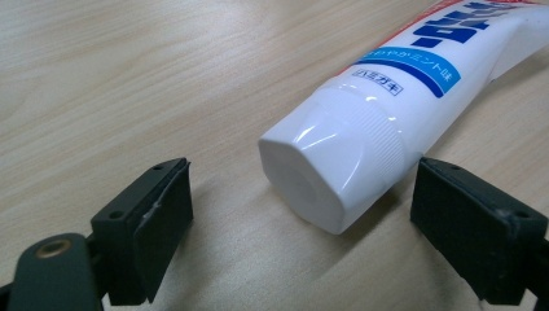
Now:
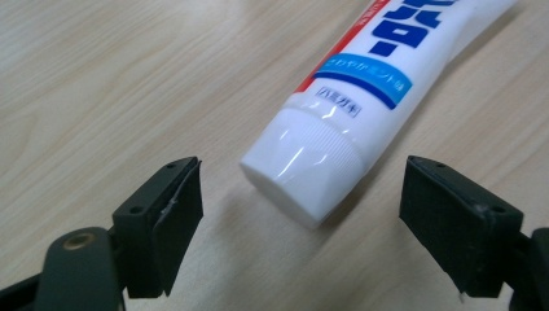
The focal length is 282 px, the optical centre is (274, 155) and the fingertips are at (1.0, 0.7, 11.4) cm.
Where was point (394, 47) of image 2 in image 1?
[439, 41]
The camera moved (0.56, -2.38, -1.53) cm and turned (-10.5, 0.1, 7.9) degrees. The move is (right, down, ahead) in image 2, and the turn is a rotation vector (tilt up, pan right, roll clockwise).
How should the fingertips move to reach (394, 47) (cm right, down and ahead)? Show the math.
Match in image 1: (439, 41)
Lens distortion: small
Corrected for the turn = (439, 41) rotated by (10.5, -0.1, -7.9) degrees = (433, -50)
Shift in y = -50 - 47 = -97 px
Pixels from centre = -50 - 155 = -205 px
Depth = (focal length × move down - pixels from centre × move ahead) / shift = (282 × (-2.38) - (-205) × (-1.53)) / (-97) = (-671.16 - 313.65) / (-97) = -984.81 / (-97) = 10.2 cm
Right of the camera = (x - centre x) × depth / focal length = (394 - 274) × 10.2 / 282 = 4.3 cm
Down from the camera = (y - centre y) × depth / focal length = (47 - 155) × 10.2 / 282 = -3.9 cm
From the fingertips = (right, down, depth) - fingertips = (4.3, -3.9, 10.2) - (1.0, 0.7, 11.4) = (3.3, -4.6, -1.2) cm
Between the fingers? no
